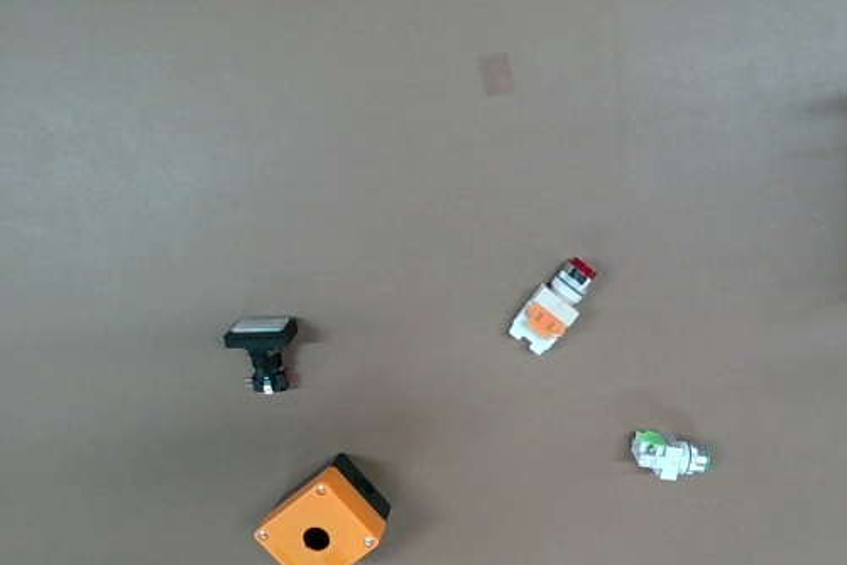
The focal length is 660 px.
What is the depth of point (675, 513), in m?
0.599
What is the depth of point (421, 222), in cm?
53.4
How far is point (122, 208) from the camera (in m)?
0.526
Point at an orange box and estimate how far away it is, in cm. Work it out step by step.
Location: (328, 523)
Opposite edges: (296, 491), (358, 560)
Span in pixels = √((358 - 296)² + (560 - 491)²) = 93 px
Actual span ≈ 7.5 cm
Depth = focal length · actual span / span in pixels = 660 · 7.5 / 93 = 53.2 cm
